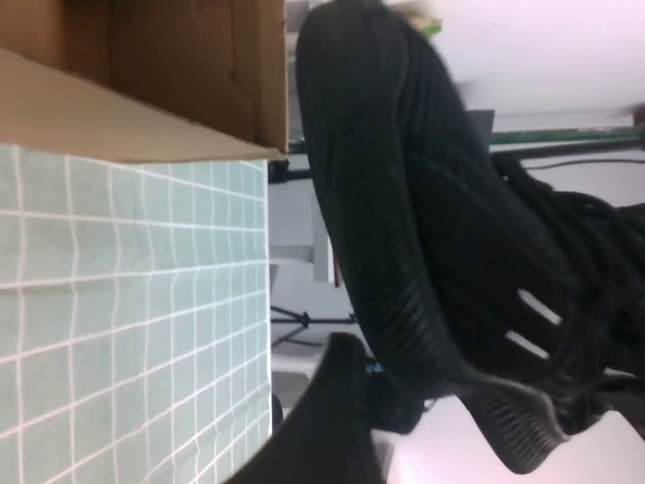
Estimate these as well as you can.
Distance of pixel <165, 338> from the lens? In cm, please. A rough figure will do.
48 centimetres
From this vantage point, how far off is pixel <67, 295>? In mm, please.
358 millimetres
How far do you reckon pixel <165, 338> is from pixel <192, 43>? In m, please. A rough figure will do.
0.22 metres
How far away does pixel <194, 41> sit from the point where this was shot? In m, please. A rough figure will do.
0.39 metres
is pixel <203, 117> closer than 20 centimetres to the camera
no
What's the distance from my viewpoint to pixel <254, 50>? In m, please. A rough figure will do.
0.38 metres
